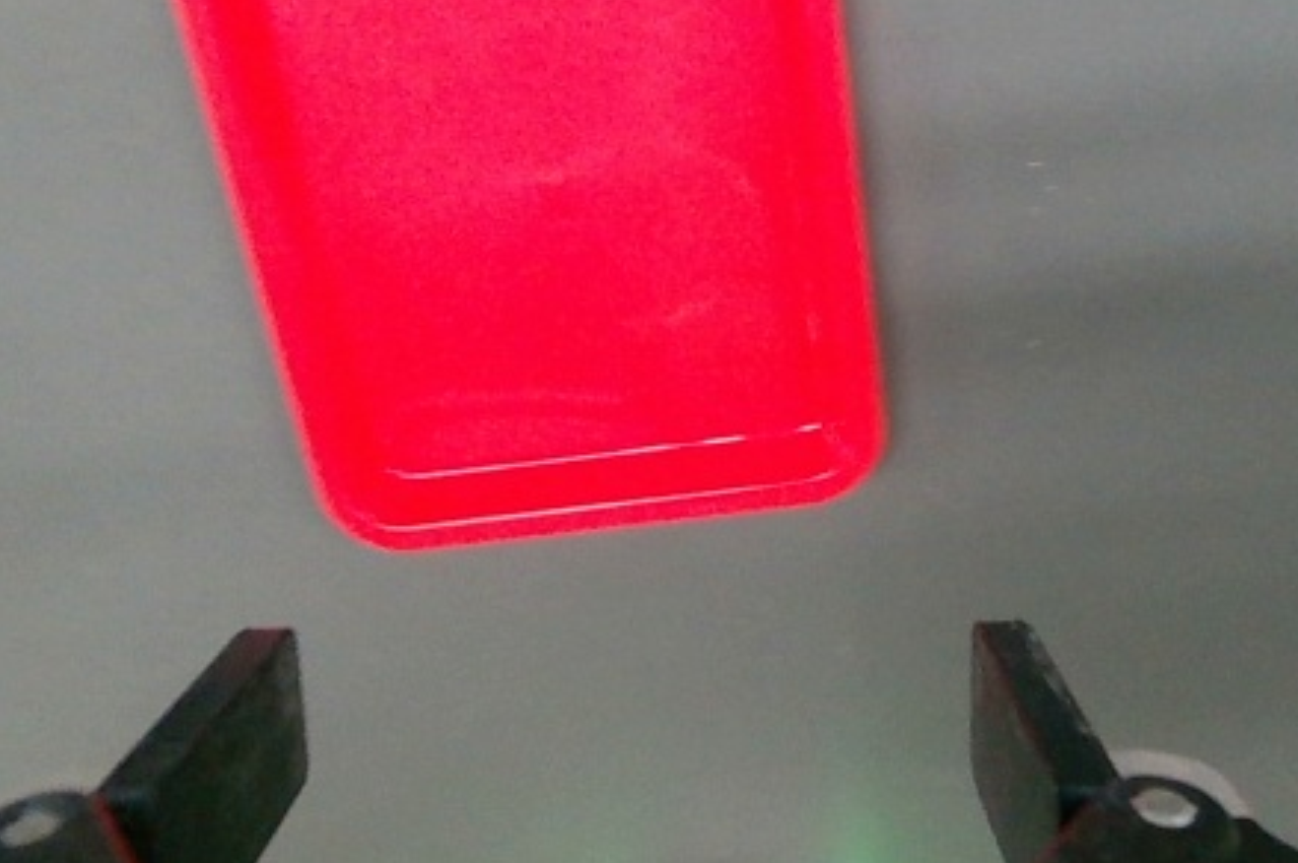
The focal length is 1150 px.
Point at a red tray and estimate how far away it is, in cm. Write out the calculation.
Pixel: (510, 19)
Edge pixels: (229, 185), (848, 108)
Size in the image = sqrt((848 - 229)^2 + (185 - 108)^2) = 624 px
Actual size: about 26.9 cm
Depth = focal length * actual size / size in the image = 1150 * 26.9 / 624 = 49.6 cm
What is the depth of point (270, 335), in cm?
54.2
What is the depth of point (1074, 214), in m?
0.516
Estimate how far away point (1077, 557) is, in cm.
57.5
